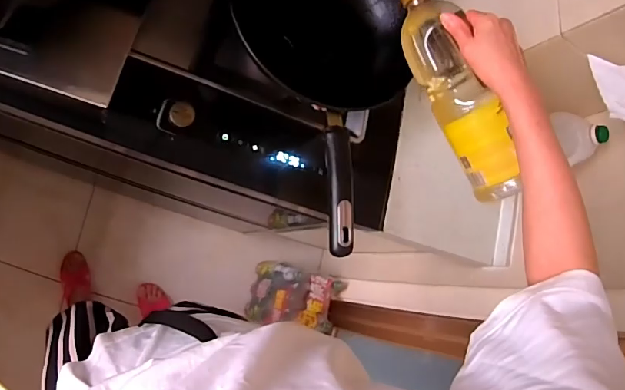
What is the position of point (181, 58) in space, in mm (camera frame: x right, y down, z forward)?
(-204, -214, 699)

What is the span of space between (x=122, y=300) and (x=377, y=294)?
0.751 m

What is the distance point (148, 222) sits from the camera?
1.367 metres

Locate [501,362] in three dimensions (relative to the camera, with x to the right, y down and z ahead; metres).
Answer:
(0.164, 0.145, 0.367)

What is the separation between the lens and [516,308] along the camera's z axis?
1.338 feet

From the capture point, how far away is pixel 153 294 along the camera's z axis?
135.7 centimetres

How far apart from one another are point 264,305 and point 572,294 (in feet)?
3.600

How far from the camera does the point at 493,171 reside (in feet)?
1.741

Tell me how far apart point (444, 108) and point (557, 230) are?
0.688 feet

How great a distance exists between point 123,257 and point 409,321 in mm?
920

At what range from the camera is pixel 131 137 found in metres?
1.010

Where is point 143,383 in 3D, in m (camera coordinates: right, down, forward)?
(-0.146, 0.170, 0.377)

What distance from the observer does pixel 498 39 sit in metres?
0.465

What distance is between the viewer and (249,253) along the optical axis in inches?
58.83

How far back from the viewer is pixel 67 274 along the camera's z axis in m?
1.221

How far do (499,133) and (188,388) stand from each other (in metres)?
0.420

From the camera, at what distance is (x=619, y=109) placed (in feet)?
1.964
